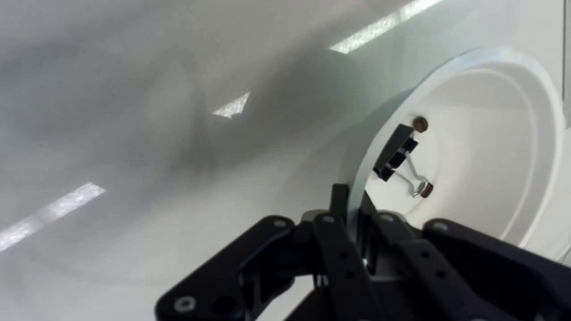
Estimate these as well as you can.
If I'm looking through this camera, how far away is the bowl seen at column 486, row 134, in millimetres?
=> 207 mm
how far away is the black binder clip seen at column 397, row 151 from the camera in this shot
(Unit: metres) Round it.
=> 0.21 m
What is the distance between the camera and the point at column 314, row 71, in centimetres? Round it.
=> 20 cm
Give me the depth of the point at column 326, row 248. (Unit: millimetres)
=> 101 mm
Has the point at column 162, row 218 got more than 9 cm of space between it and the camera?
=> yes
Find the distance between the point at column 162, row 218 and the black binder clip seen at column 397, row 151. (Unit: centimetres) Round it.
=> 15 cm
